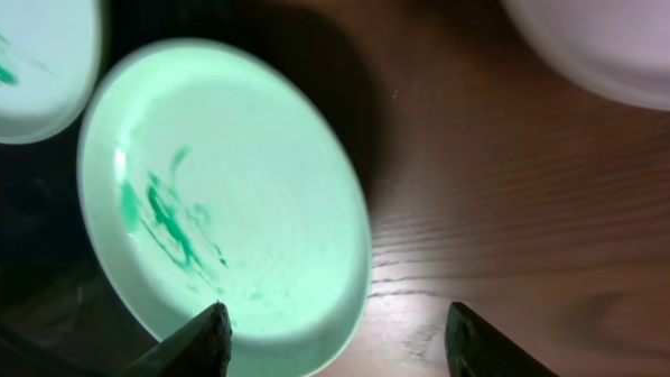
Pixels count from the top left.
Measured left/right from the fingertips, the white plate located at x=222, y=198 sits 65 millimeters left.
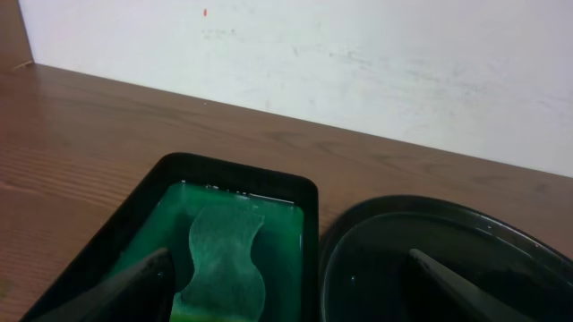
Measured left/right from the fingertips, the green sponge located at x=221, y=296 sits 51 millimeters left.
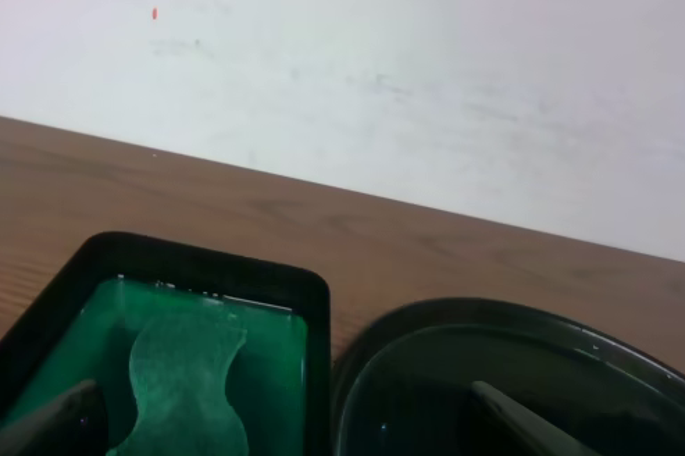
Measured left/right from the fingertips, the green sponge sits 50 millimeters left.
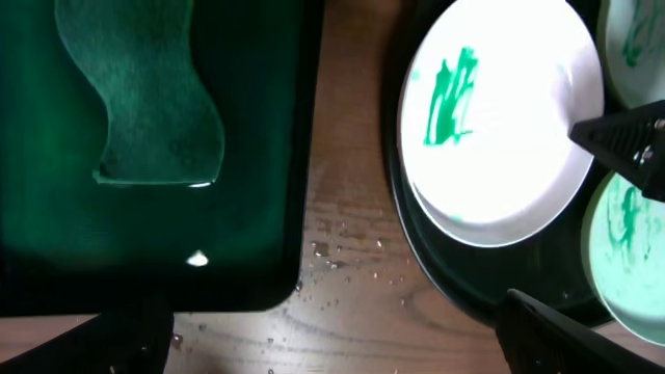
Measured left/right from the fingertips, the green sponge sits 111 millimeters left.
